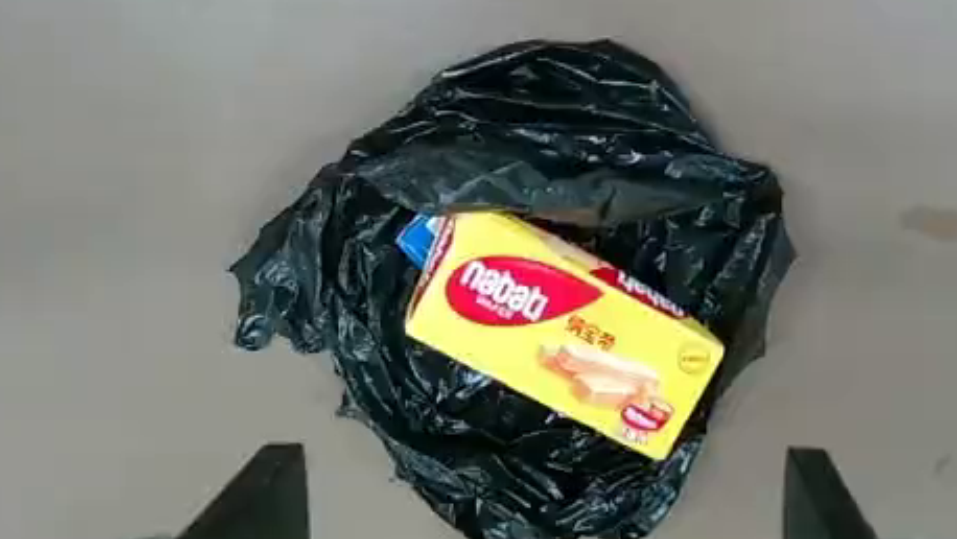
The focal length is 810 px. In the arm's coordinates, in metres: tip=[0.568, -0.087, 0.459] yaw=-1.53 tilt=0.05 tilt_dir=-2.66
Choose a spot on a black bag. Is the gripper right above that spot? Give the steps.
Black bag: at (577, 138)
Spot straight below the gripper: (577, 189)
Gap right in the image ≈ -0.001 m
Gap up in the image ≈ 0.020 m
Image right, in the arm's axes = (cos(yaw), sin(yaw)) = (cos(-1.53), sin(-1.53)) = (0.041, -0.999)
Image up, in the arm's axes = (-sin(yaw), cos(yaw)) = (0.999, 0.041)
Move = gap right * image right + gap up * image up = -0.001 * (0.041, -0.999) + 0.020 * (0.999, 0.041) = (0.020, 0.002) m
Target = tip + move = (0.568, -0.087) + (0.020, 0.002) = (0.588, -0.085) m
Distance to move = sqrt(0.020^2 + 0.002^2) = 0.02010 m
Lined up (within 0.02 m)? 0.02010 >= 0.02, so no
